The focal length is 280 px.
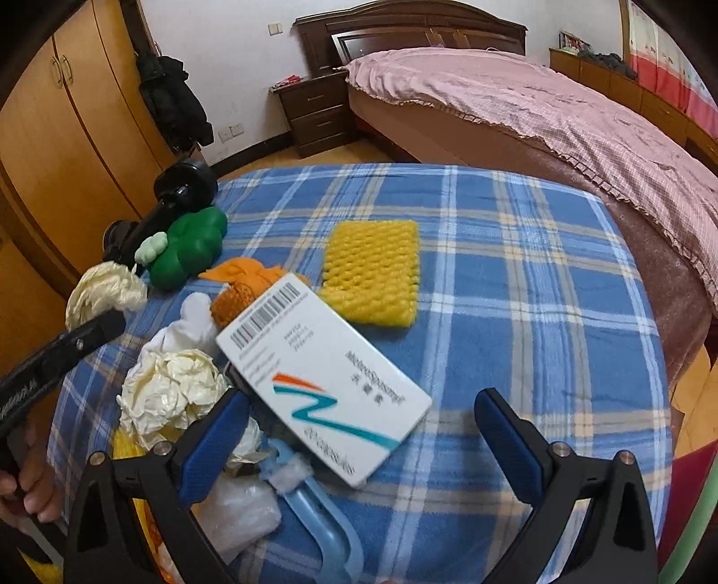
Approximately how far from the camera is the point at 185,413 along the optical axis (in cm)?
8.1

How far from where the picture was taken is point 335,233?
0.18 meters

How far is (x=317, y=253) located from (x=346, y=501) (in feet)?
0.52

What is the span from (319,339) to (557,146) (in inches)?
27.13

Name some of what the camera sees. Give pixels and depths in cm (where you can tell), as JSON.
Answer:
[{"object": "orange net", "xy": [244, 288]}, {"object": "yellow foam net", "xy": [372, 274]}, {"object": "white medicine box", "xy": [322, 382], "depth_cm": 10.7}]

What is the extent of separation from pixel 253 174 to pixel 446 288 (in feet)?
0.90

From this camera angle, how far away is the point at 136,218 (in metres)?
0.66

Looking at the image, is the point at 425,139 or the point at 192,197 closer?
the point at 192,197

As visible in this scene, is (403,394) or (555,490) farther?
(403,394)

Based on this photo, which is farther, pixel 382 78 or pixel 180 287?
pixel 382 78

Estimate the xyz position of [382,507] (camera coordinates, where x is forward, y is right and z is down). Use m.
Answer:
(0.099, 0.010, 0.086)

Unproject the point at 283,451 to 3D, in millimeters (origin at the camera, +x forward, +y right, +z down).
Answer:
(106, -33, 60)

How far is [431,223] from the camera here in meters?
0.19

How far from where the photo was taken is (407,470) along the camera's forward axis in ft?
0.35

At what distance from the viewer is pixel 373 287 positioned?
0.489 ft

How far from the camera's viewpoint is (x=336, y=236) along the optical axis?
0.18 m

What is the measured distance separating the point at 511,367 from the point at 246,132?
2109mm

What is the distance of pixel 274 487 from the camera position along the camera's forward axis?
3.98 inches
